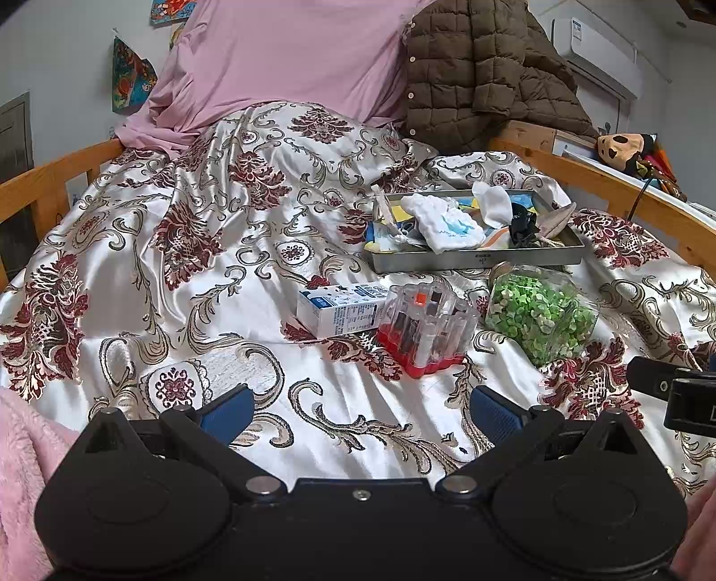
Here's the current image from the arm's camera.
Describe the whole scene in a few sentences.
A bed is covered with a shiny white spread patterned with dark red flowers and tan scrolls, with a pink cloth and a brown quilted jacket draped at the back. On the bed are a tray of mixed cloth-like items, a small blue and white box, a red-based holder with clear tubes, and a clear container of small green and white pieces. Two black gripper jaws with blue pads reach in from the bottom edge.
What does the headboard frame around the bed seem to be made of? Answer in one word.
Wood
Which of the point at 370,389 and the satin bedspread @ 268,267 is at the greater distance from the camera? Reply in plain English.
The satin bedspread @ 268,267 sits farther back.
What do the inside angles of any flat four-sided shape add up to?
They add up to 360 degrees.
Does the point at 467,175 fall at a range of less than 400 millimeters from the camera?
No
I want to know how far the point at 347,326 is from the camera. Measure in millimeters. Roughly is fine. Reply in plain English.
Estimated at 367 millimeters.
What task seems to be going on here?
A gripper seems to be getting ready to pick up or sort items on a bed, though it isn't holding anything yet.
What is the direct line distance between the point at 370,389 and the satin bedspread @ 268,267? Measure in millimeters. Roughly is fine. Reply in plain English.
approx 236 millimeters
